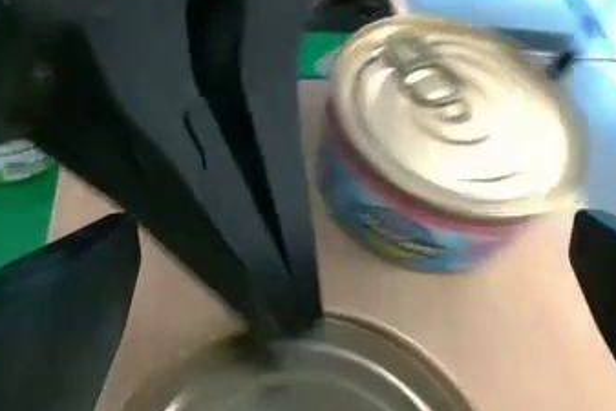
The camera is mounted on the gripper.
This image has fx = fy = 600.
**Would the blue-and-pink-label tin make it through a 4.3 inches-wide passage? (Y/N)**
Y

